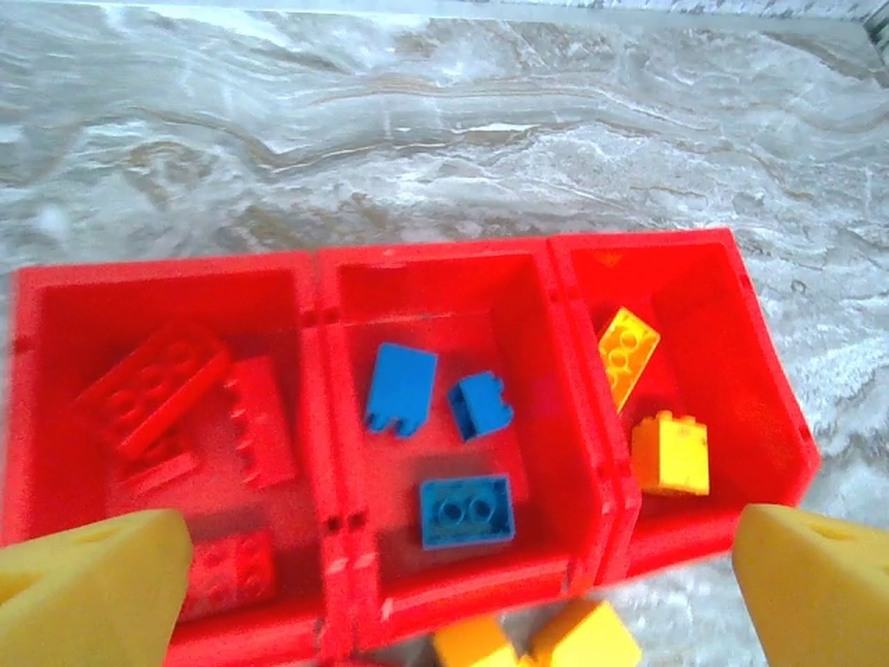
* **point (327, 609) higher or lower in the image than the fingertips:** Lower
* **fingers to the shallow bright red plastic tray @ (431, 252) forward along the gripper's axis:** 19.0 centimetres
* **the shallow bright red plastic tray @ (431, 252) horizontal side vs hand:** Left
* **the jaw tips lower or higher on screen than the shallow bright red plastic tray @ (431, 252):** Lower
